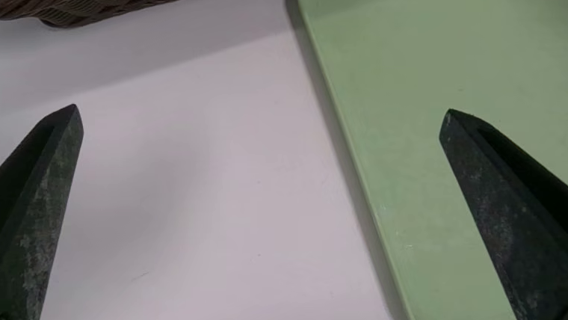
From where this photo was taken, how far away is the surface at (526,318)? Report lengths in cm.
Approximately 9.7 centimeters
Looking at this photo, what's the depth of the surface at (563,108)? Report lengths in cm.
Approximately 32.0 centimeters
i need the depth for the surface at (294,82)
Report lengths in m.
Approximately 0.321 meters
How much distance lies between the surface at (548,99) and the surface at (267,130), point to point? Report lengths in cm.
Approximately 17.7 centimeters
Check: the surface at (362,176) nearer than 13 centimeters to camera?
No
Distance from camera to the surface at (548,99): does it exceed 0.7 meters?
No
